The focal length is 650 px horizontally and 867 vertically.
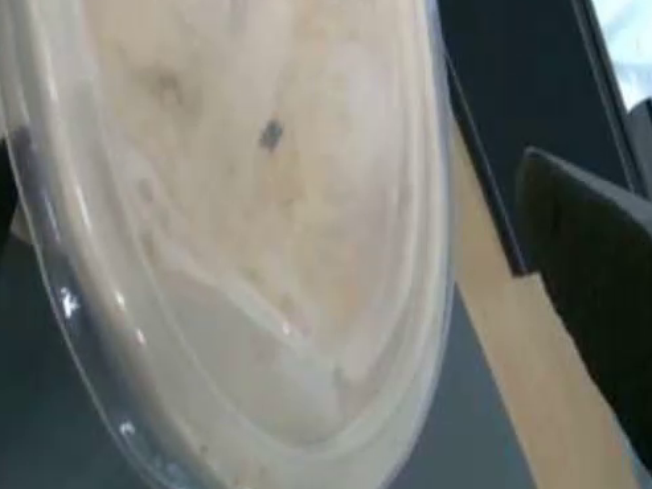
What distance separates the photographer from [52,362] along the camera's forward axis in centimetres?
13.8

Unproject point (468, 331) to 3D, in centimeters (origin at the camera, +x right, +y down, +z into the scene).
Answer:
(7.5, 3.4, 37.0)

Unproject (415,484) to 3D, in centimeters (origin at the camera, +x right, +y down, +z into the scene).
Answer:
(3.5, 7.3, 27.9)

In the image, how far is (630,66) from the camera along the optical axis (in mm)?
469

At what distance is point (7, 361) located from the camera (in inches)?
5.06

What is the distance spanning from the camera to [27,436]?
12.9 centimetres

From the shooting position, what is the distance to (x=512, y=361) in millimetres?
428

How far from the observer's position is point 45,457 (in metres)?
0.13

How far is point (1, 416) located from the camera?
0.410 feet

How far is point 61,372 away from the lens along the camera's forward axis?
140 millimetres

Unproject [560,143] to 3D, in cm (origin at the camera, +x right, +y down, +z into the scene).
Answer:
(14.2, -4.8, 42.6)

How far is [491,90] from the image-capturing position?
0.42 metres
